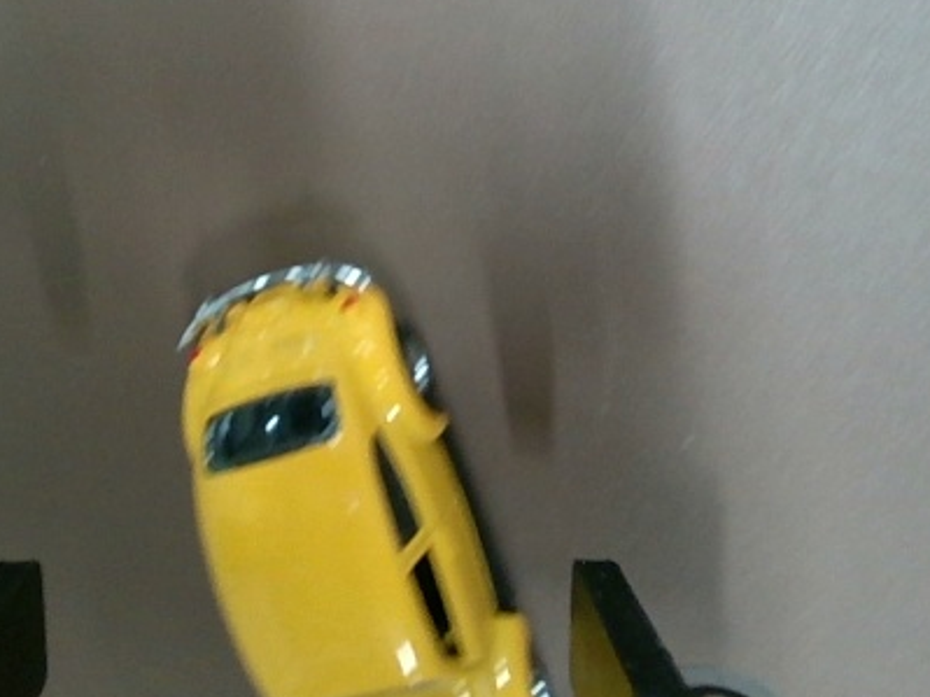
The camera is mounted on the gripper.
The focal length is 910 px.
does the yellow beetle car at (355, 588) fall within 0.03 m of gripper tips Yep.
